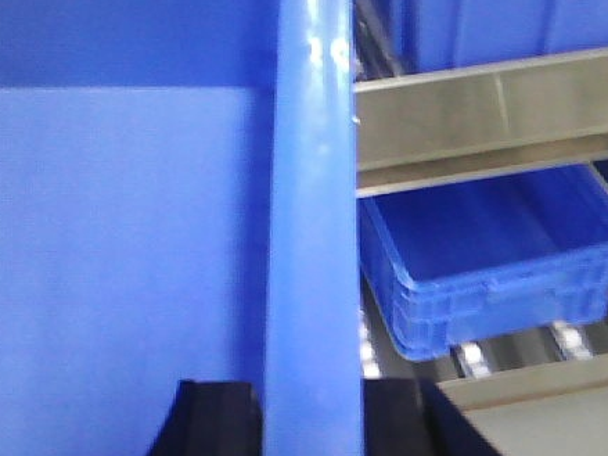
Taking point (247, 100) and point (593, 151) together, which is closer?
point (247, 100)

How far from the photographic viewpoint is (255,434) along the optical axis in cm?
9.7

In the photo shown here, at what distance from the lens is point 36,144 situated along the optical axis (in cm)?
31.3

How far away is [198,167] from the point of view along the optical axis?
1.007ft

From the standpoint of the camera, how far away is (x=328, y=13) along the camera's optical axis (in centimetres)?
17.4

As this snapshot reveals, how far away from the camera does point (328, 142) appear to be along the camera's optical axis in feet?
0.47

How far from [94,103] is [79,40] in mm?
31

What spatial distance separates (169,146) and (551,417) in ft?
3.32

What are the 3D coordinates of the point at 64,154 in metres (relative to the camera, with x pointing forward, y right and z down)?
(0.311, -0.108, -0.033)

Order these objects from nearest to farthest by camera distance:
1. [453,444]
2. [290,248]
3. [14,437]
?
1. [453,444]
2. [290,248]
3. [14,437]

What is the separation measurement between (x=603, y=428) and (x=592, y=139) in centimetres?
76.3

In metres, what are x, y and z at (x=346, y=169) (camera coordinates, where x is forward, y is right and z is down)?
(0.139, 0.009, -0.012)

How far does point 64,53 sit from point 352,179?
0.22 metres

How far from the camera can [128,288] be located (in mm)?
288

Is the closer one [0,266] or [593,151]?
[0,266]

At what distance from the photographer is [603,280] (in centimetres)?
92.0

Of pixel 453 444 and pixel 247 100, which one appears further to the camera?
pixel 247 100

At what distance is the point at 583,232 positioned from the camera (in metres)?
0.93

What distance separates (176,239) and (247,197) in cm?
3.6

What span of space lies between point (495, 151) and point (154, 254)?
0.32 meters

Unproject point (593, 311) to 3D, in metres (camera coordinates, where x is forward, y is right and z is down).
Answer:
(0.982, 0.412, 0.119)

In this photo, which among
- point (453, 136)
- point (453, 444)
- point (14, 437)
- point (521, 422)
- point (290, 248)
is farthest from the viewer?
point (521, 422)

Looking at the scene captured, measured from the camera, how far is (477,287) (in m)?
0.86
